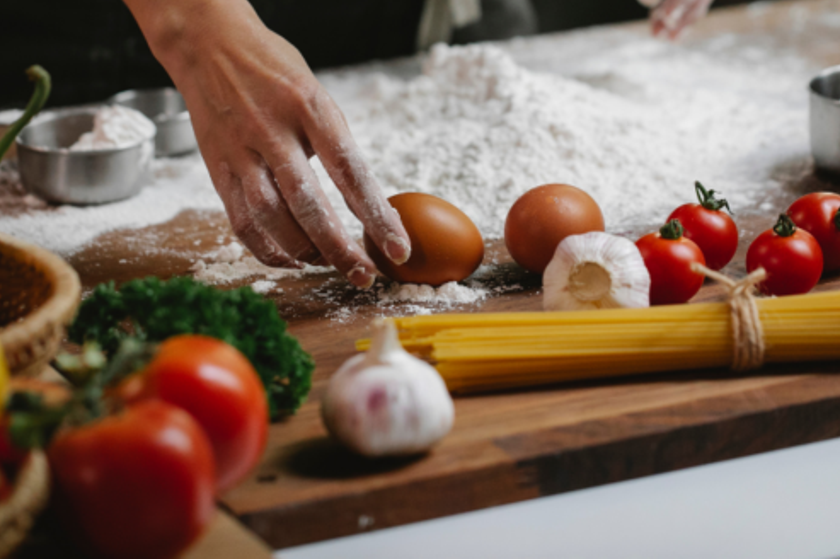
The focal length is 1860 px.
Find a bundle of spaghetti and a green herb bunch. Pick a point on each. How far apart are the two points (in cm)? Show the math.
Bundle of spaghetti: at (711, 334), depth: about 72.9 cm
Green herb bunch: at (207, 319), depth: about 68.5 cm
Difference in the image plane: about 19.3 cm
Depth difference = 72.9 - 68.5 = 4.4 cm
Straight-line distance = sqrt(difference in the image plane^2 + depth difference^2) = sqrt(19.3^2 + 4.4^2) = 19.8 cm
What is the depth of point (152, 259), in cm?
88.6
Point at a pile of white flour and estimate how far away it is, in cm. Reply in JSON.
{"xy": [529, 137], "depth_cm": 97.0}
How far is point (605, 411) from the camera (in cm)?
71.2
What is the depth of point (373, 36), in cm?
128.4
